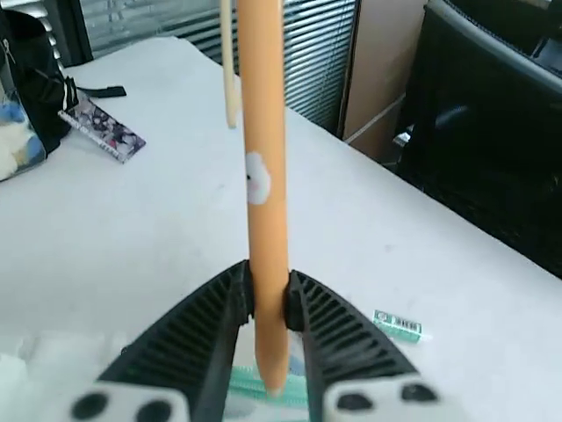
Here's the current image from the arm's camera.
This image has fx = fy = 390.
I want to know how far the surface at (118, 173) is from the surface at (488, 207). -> Estimated: 57.9 cm.
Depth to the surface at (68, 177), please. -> Roughly 49.4 cm from the viewpoint.
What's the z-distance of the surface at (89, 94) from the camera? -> About 60.5 cm.
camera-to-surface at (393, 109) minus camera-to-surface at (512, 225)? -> By about 86.1 cm.
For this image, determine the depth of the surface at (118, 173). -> I'd estimate 50.9 cm.
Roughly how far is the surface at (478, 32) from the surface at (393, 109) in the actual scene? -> It's about 107.0 cm.
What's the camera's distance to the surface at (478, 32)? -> It's roughly 47.6 cm from the lens.
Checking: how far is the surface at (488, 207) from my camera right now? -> 66.9 cm.
